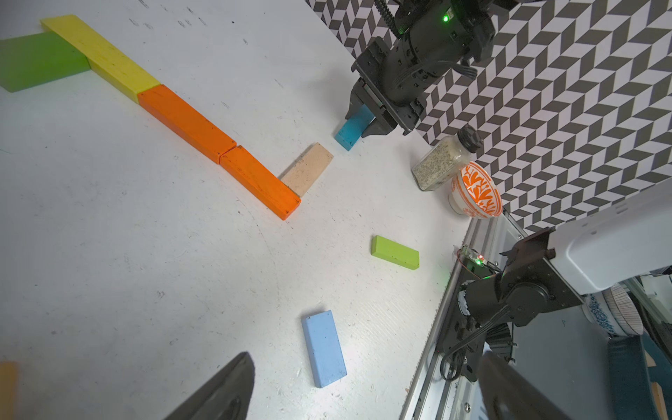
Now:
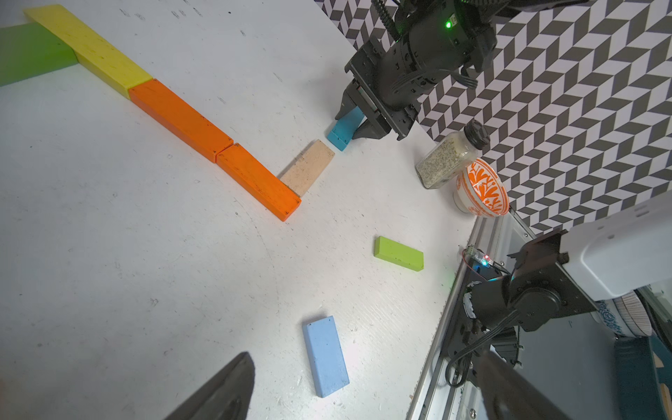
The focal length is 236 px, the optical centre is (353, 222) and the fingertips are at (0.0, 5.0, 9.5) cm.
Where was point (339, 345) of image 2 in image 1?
[337, 339]
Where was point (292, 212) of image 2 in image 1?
[292, 211]
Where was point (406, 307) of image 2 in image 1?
[402, 304]
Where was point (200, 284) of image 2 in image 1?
[204, 278]
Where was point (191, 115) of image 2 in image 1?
[197, 118]
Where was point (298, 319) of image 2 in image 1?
[297, 313]
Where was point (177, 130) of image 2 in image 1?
[183, 132]
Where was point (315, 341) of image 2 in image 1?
[314, 334]
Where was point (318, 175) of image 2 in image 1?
[317, 176]
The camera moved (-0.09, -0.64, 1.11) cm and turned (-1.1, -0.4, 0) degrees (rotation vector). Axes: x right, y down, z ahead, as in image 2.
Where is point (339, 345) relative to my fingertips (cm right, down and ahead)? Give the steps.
Match in image 1: (337, 339)
Lens distortion: small
Corrected for the turn = (337, 339) rotated by (1.1, 0.4, 0) degrees = (339, 333)
Parallax in y = 333 - 345 = -12 px
Pixels from centre = 333 - 222 = 111 px
Depth = (focal length * move down - pixels from centre * move ahead) / parallax = (236 * (-0.64) - 111 * 1.11) / (-12) = (-151.04 - 123.21) / (-12) = -274.25 / (-12) = 22.9 cm
Right of the camera: about -1.4 cm
Down from the camera: about 11.2 cm
Offset = (right, down, depth) - fingertips = (-1.4, 11.2, 22.9) - (0.0, 5.0, 9.5) = (-1.4, 6.2, 13.4) cm
Between the fingers? no
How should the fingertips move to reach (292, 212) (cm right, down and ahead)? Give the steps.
Match in image 1: (292, 211)
Lens distortion: small
Corrected for the turn = (292, 211) rotated by (1.1, 0.4, 0) degrees = (294, 206)
Parallax in y = 206 - 212 = -6 px, too small to triangulate
Estimated depth: about 25.9 cm
Right of the camera = (x - centre x) * depth / focal length = (292 - 353) * 25.9 / 236 = -6.7 cm
Down from the camera = (y - centre y) * depth / focal length = (212 - 222) * 25.9 / 236 = -1.1 cm
Offset = (right, down, depth) - fingertips = (-6.7, -1.1, 25.9) - (0.0, 5.0, 9.5) = (-6.7, -6.1, 16.4) cm
Between the fingers? no
